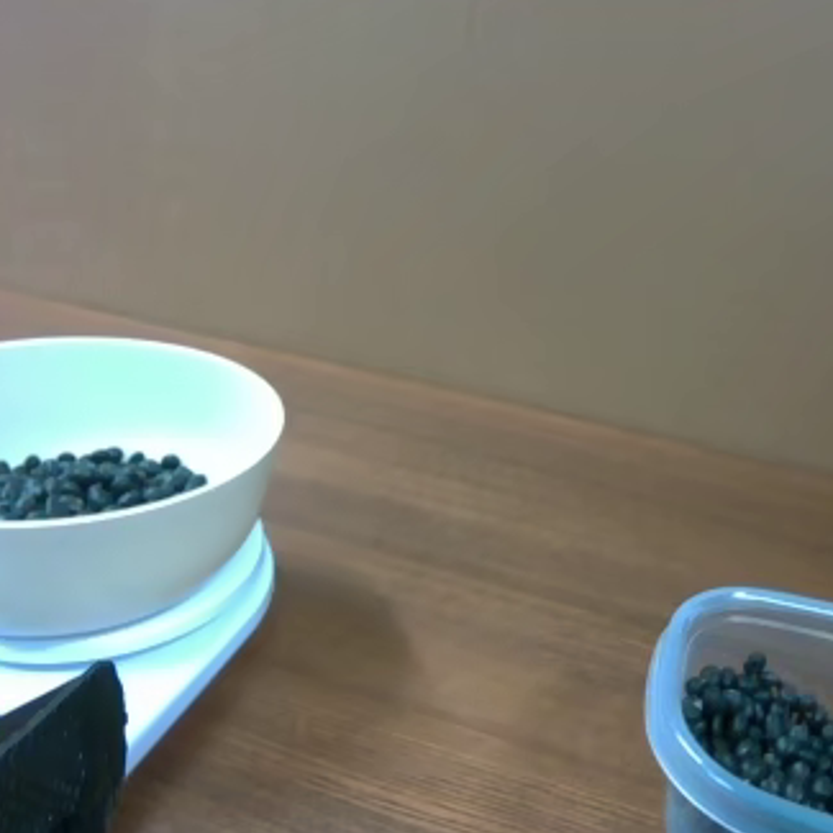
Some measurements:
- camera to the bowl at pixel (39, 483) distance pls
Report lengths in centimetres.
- 35.5 cm
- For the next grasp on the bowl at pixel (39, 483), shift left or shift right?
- left
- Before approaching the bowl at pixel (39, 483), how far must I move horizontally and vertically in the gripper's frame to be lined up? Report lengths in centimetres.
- left by 21.2 cm / down by 10.2 cm
